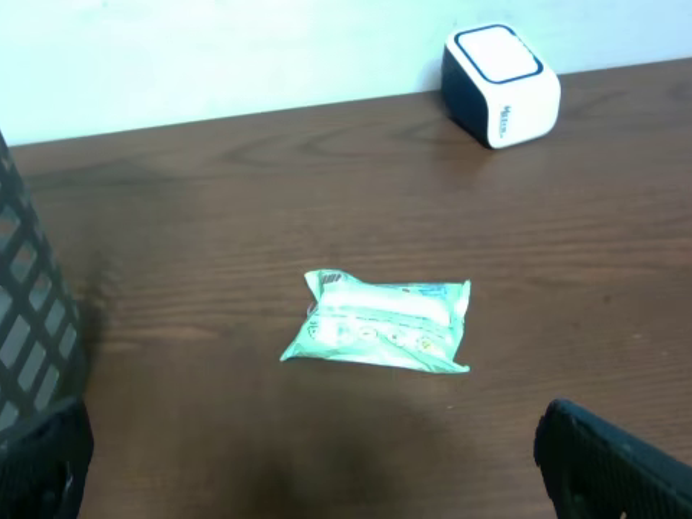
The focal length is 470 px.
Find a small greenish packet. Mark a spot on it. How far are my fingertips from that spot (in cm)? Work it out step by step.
Where the fingertips would meet: pixel (307, 425), depth ~ 9.5 cm
Small greenish packet: pixel (385, 325), depth ~ 31.9 cm
Forward = object depth - fingertip depth = 31.9 - 9.5 = 22.4 cm
Right of the fingertips ~ 5.1 cm
Down from the fingertips ~ 1.1 cm
Straight-line distance = sqrt(forward**2 + right**2 + down**2) = sqrt(22.4**2 + 5.1**2 + 1.1**2) = 23.0 cm
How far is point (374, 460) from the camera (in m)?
0.274
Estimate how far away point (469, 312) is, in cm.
34.5
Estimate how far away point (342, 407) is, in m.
0.299
